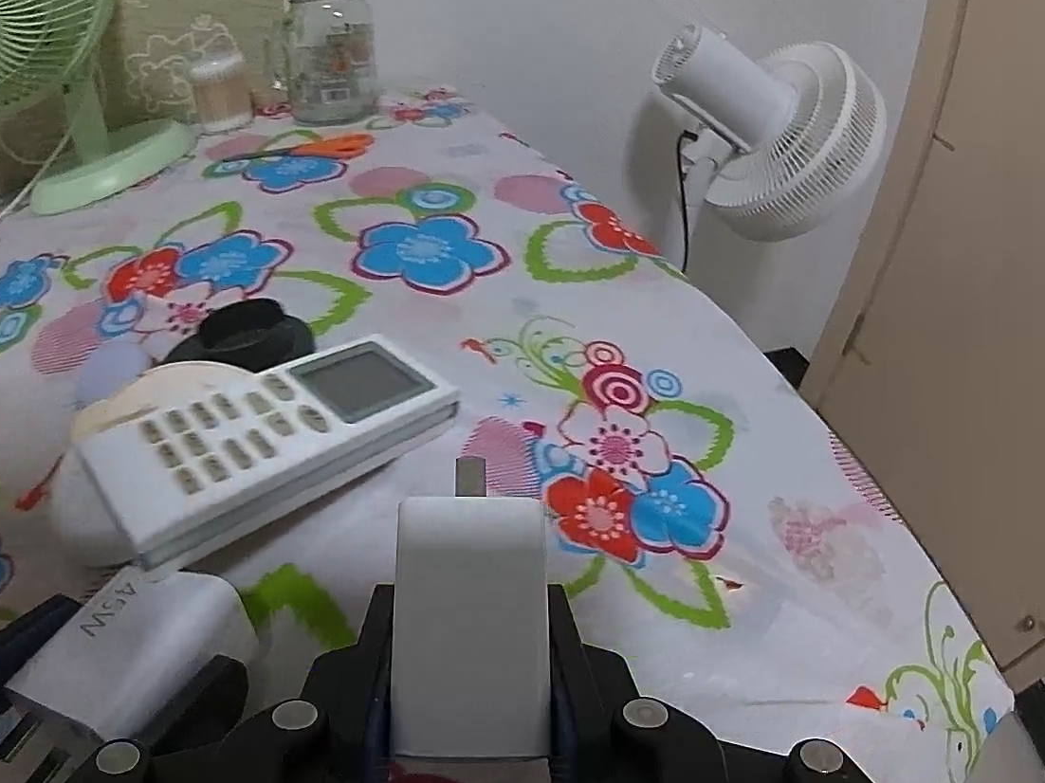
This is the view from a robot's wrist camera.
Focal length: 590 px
**Question:** Camera distance of the small white rectangular block at 468,600? (in centimetres) Reply in plain English.
**Answer:** The small white rectangular block at 468,600 appears at a camera distance of 9.4 cm.

**Question:** How far does the white remote at 189,467 sit from the small white rectangular block at 468,600? (in centimetres) Reply in plain English.
**Answer:** Straight-line distance, the small white rectangular block at 468,600 to the white remote at 189,467: 8.9 cm.

**Question:** Planning a pinch grasp on the small white rectangular block at 468,600: how wide is it? (in centimetres) Reply in plain English.
**Answer:** From the image, the width of the small white rectangular block at 468,600 is estimated at 2.5 cm.

